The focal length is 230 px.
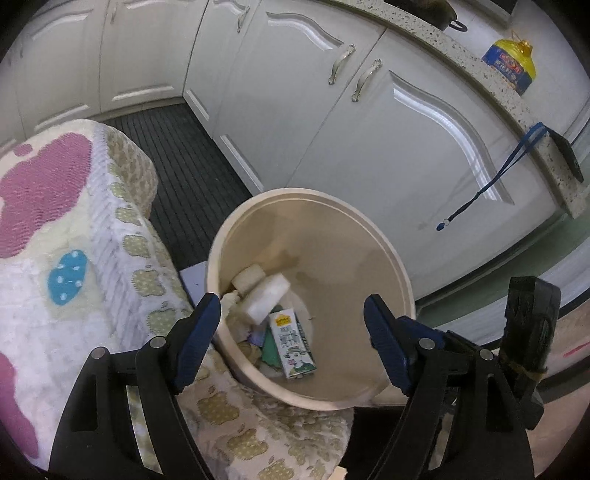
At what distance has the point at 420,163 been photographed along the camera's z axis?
345 mm

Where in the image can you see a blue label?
(511, 67)

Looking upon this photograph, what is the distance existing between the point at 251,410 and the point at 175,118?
1209 millimetres

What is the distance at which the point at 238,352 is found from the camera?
0.163 metres

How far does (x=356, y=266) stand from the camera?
0.359 meters

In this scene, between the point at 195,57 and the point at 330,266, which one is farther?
the point at 195,57

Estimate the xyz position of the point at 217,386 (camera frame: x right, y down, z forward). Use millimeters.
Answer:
(-39, 76, 97)

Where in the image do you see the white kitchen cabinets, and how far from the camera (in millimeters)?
[387, 122], 359 millimeters

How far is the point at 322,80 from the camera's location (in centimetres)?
41.3

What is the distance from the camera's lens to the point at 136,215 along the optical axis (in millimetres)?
132

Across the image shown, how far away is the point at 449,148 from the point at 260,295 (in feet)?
1.321

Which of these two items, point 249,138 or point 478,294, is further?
point 249,138

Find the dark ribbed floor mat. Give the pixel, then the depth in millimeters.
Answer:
(184, 166), 790 millimeters

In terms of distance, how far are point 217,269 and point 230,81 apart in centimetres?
75.6

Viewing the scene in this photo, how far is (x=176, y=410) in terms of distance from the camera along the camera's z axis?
0.044 metres

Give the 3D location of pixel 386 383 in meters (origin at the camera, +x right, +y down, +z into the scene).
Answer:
(0.102, 0.153, 0.195)

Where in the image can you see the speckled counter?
(516,111)

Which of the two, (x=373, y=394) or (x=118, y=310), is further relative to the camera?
(x=373, y=394)

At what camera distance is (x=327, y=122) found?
455mm

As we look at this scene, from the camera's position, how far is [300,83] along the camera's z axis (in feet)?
1.496

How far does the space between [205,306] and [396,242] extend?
43.5 centimetres
